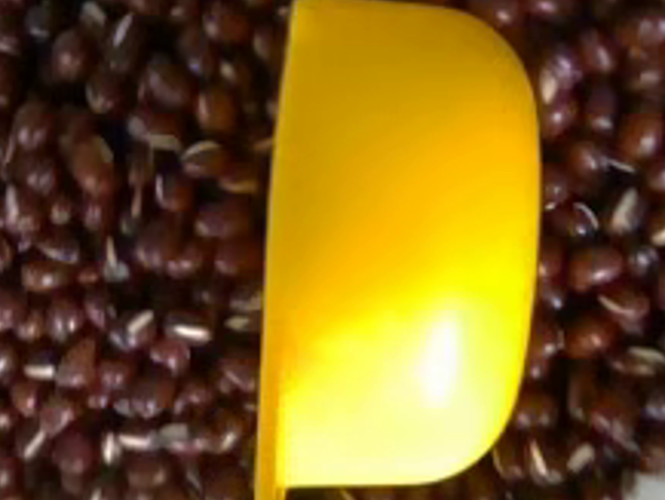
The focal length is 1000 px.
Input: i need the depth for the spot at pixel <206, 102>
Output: approximately 13cm
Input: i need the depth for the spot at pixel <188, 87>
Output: approximately 13cm
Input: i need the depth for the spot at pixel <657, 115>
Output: approximately 14cm
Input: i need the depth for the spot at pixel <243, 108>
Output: approximately 13cm
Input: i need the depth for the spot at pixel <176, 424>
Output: approximately 14cm
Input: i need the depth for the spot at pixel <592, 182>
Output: approximately 14cm
